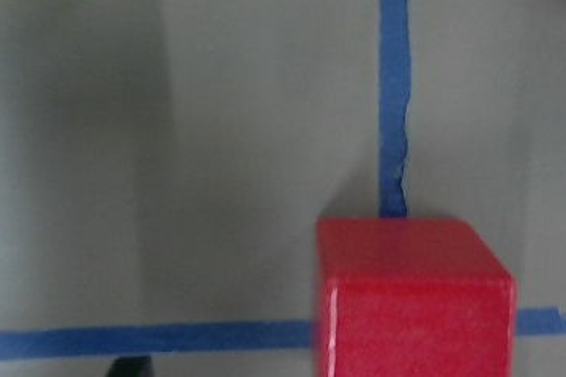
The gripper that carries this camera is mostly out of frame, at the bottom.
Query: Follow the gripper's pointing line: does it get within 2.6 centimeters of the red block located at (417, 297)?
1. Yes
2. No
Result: 1. Yes
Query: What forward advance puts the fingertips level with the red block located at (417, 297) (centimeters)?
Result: 2.3 centimeters
